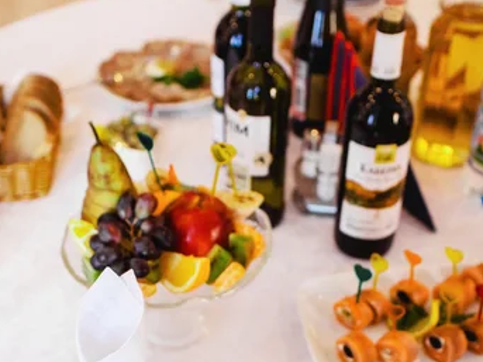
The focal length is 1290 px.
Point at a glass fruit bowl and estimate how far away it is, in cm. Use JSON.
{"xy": [179, 306], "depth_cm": 134.7}
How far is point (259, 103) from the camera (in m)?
1.519
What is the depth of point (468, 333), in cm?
141.3
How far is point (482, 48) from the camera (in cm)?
168.4
